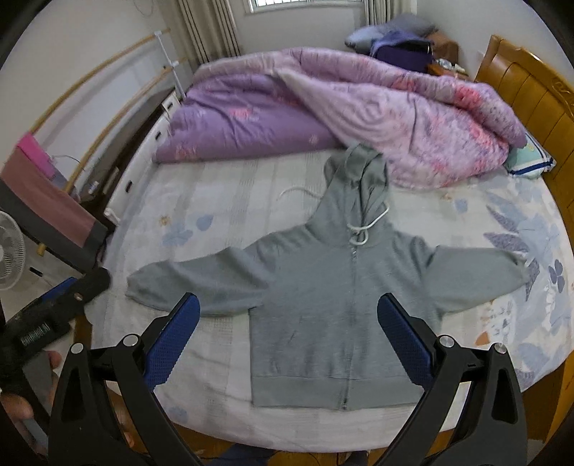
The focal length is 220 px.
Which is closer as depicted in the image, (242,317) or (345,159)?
(242,317)

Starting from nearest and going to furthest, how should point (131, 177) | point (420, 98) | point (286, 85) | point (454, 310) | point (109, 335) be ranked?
1. point (454, 310)
2. point (109, 335)
3. point (420, 98)
4. point (286, 85)
5. point (131, 177)

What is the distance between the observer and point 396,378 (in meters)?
0.361

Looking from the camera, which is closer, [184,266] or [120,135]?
[184,266]

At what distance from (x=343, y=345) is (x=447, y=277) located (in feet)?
1.036

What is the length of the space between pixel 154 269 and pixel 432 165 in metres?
0.908

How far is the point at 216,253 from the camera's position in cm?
57.8

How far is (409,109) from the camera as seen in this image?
604 millimetres

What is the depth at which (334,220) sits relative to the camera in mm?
580

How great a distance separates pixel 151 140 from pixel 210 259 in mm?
1587

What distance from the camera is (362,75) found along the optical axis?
76.8 centimetres

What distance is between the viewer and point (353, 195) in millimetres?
600

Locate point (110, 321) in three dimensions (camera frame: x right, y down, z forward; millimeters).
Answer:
(-572, 285, 505)

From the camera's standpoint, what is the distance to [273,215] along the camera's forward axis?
629 mm

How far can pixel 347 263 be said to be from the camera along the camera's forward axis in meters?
0.521

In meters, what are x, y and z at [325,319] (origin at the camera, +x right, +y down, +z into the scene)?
(0.088, 0.190, 0.462)

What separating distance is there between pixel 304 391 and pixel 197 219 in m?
0.566
